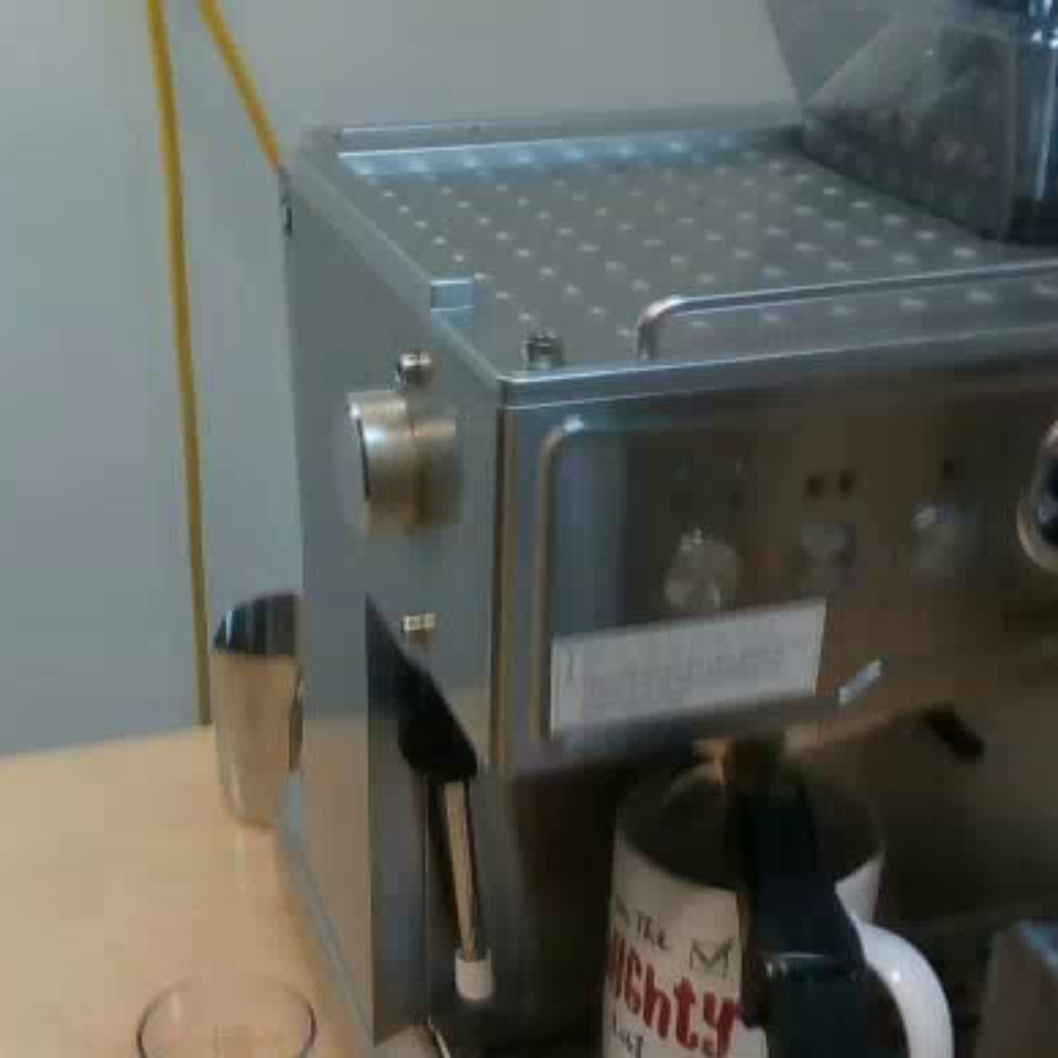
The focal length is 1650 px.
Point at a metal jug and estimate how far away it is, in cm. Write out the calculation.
Pixel: (257, 696)
Edges: (253, 596), (258, 827)
Apparent span = sqrt((258 - 253)**2 + (827 - 596)**2) = 231 px
Real span ~ 10.7 cm
Distance from the camera = focal length * real span / apparent span = 1650 * 10.7 / 231 = 76.4 cm
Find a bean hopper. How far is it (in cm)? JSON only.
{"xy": [1034, 96], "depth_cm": 43.6}
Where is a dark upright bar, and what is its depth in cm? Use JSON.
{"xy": [805, 955], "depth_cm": 37.3}
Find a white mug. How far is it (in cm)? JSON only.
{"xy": [696, 969], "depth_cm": 48.8}
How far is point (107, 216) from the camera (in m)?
1.116
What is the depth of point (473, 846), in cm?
52.2
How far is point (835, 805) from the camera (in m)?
0.517
